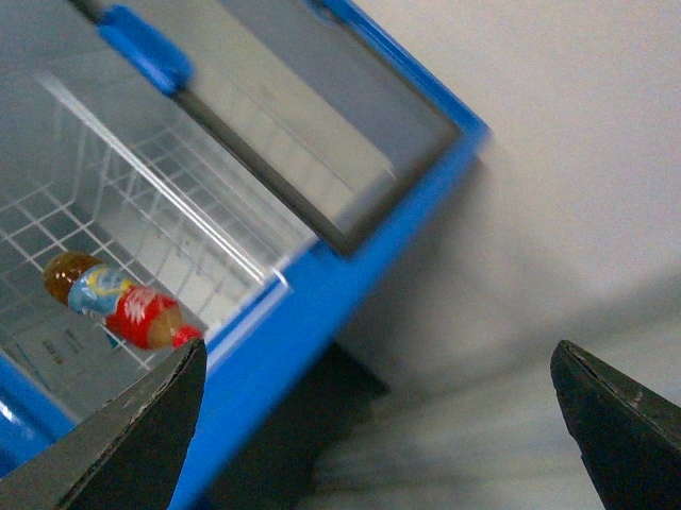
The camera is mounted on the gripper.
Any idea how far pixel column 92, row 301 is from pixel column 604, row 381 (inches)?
About 18.9 inches
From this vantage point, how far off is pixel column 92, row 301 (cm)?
About 44.4 centimeters
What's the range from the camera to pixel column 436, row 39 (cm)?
About 51.5 centimeters
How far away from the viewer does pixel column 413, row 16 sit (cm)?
About 51.8 centimeters
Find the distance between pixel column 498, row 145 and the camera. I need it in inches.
About 21.0 inches
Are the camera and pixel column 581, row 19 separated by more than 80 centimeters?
No
